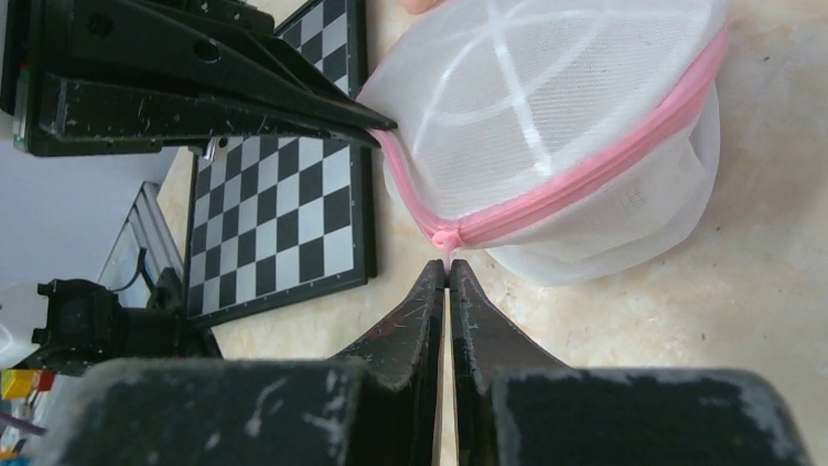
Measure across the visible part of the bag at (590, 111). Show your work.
Actual size: about 12.2 cm
Edge pixels: (387, 179), (718, 70)
Size in the image = sqrt((718 - 387)^2 + (179 - 70)^2) = 348 px
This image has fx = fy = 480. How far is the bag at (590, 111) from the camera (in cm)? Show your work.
Distance from the camera = focal length * actual size / size in the image = 480 * 12.2 / 348 = 16.8 cm
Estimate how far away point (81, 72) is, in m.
0.158
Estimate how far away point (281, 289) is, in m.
0.428
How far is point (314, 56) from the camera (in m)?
0.474
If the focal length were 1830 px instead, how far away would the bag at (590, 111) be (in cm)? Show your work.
Distance from the camera = focal length * actual size / size in the image = 1830 * 12.2 / 348 = 64.2 cm
